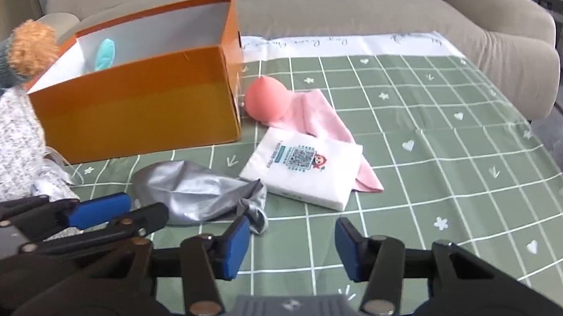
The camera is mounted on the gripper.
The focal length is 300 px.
- How far into the scene is the pink ball @ (265,103), counting from the camera, in centimetres? Leave out the unit.
= 31.3
- How far into the scene is the orange box @ (139,108), counting from the camera, in centimetres? Leave out the unit.
= 26.5
- How far into the scene is the beige sofa @ (337,5), counting from the camera, in centimetres? Leave out the unit.
= 62.2
- How far into the scene is the pink cloth @ (325,124), counting from the camera, in centimetres? Leave out the unit.
= 31.8
- How far into the scene is the white folded pack @ (306,168), counting from the camera, in centimetres? Leave out the unit.
= 25.9
- How far into the scene is the crumpled silver-grey cloth @ (195,191), counting from the camera, in centimetres? Leave out the unit.
= 24.0
- Let's figure out how wide the pink ball @ (265,103) is. (in centimetres) Leave out the unit.
= 5.2
